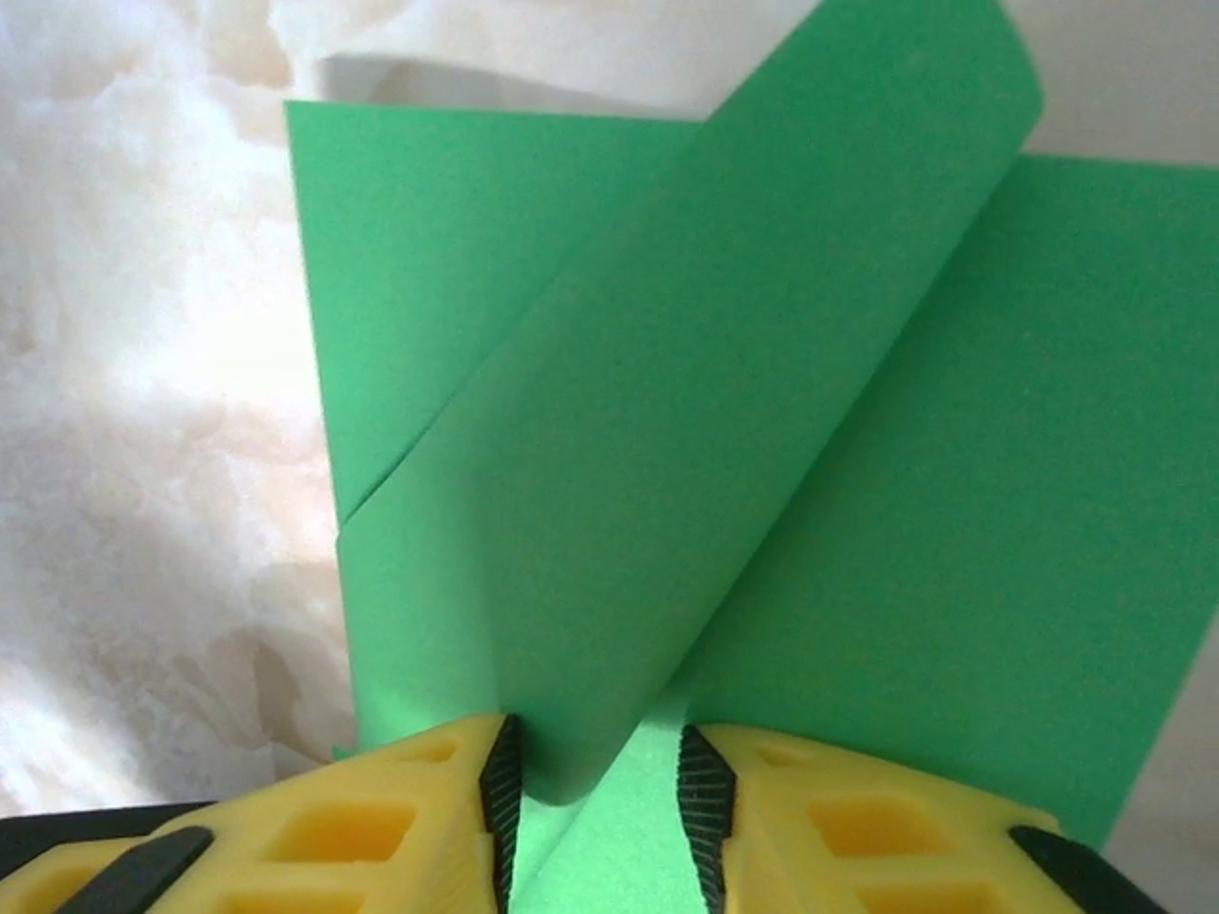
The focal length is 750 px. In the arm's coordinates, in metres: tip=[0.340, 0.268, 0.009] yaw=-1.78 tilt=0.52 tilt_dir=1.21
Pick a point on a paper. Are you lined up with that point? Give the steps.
Paper: pixel (599, 334)
Spot straight below the gripper: (614, 748)
Offset right in the image ≈ -0.001 m
Offset up in the image ≈ 0.052 m
Image right, in the arm's axes = (cos(yaw), sin(yaw)) = (cos(-1.78), sin(-1.78)) = (-0.208, -0.978)
Image up, in the arm's axes = (-sin(yaw), cos(yaw)) = (0.978, -0.208)
Move = offset right × image right + offset up × image up = -0.001 × (-0.208, -0.978) + 0.052 × (0.978, -0.208) = (0.051, -0.010) m
New position = tip + move = (0.340, 0.268) + (0.051, -0.010) = (0.391, 0.258) m
Length of the move = √(0.051² + (-0.010)²) = 0.052 m
Lined up (within 0.02 m)? 0.052 ≥ 0.02, so no
